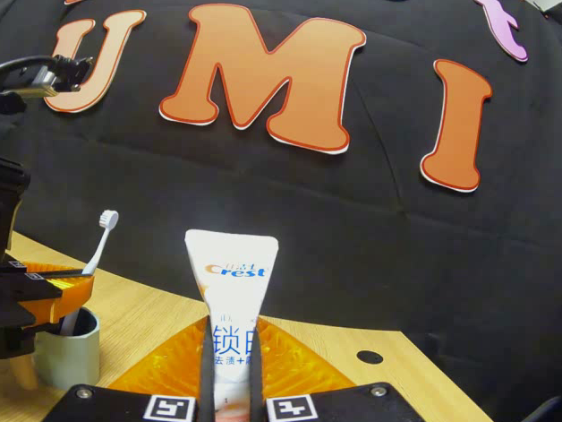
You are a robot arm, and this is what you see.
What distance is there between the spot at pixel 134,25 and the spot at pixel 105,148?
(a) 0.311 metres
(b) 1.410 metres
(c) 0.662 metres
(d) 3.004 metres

(a) 0.311 metres

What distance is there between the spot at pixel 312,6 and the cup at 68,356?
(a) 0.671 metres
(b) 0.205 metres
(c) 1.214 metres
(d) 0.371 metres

(a) 0.671 metres

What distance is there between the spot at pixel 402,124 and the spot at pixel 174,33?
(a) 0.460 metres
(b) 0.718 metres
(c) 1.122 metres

(a) 0.460 metres

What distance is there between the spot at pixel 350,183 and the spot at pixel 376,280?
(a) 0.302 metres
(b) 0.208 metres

(b) 0.208 metres

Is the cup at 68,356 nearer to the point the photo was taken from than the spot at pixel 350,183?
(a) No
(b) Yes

(b) Yes

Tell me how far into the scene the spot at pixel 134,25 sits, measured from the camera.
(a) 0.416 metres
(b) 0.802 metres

(a) 0.416 metres

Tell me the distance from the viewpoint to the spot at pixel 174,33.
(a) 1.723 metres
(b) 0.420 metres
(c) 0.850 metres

(b) 0.420 metres

